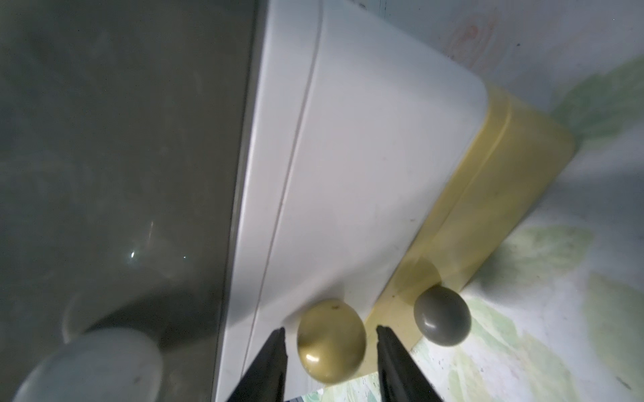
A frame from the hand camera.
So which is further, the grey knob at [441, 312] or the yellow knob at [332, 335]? The grey knob
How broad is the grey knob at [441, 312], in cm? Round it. 3cm
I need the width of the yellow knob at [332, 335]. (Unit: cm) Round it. 3cm
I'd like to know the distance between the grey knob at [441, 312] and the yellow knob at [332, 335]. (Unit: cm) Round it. 7cm
